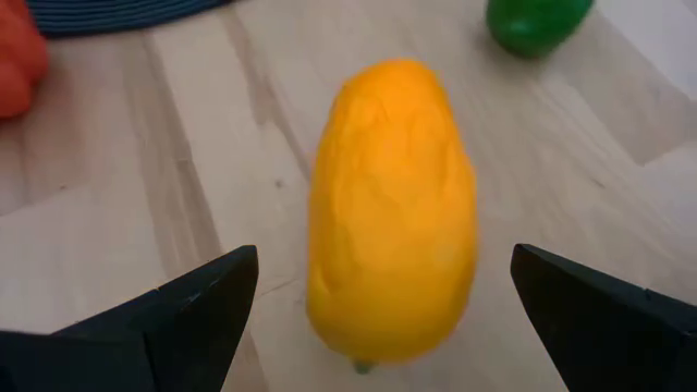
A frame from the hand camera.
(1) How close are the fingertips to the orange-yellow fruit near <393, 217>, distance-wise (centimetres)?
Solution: Around 1.7 centimeters, I'd say.
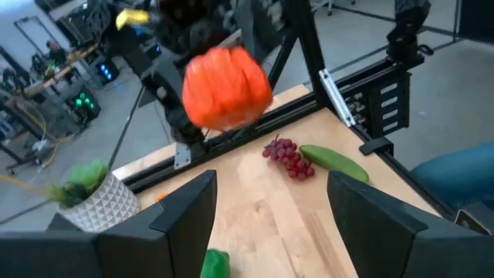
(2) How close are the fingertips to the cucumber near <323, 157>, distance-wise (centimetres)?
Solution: Around 41.4 centimeters, I'd say.
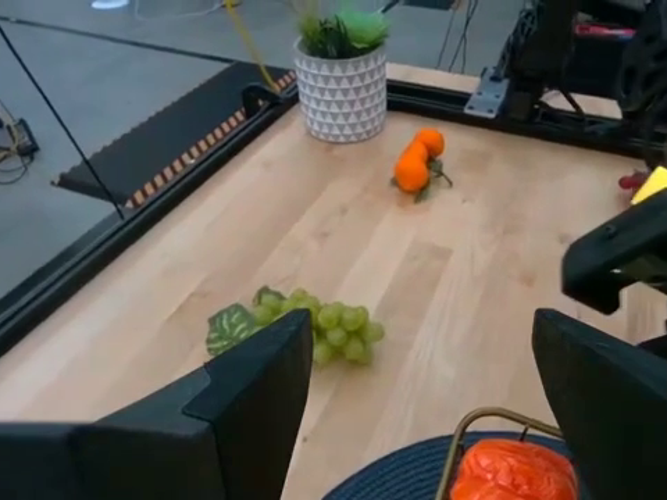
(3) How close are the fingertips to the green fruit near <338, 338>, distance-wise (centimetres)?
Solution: Around 28.4 centimeters, I'd say.
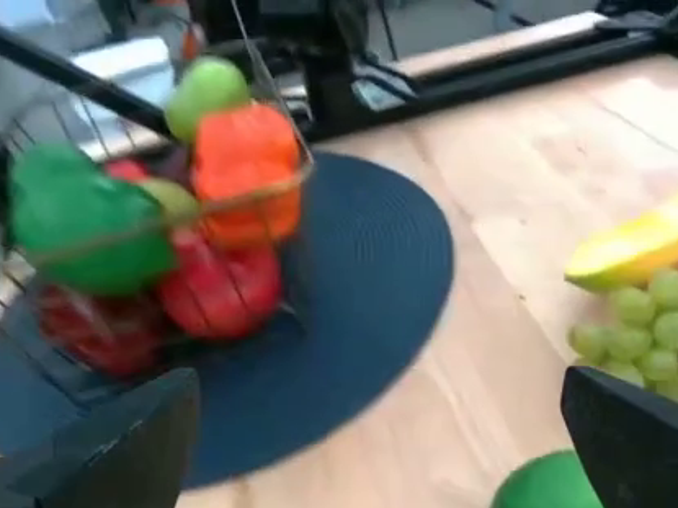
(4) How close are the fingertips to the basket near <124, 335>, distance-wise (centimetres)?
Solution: Around 25.0 centimeters, I'd say.
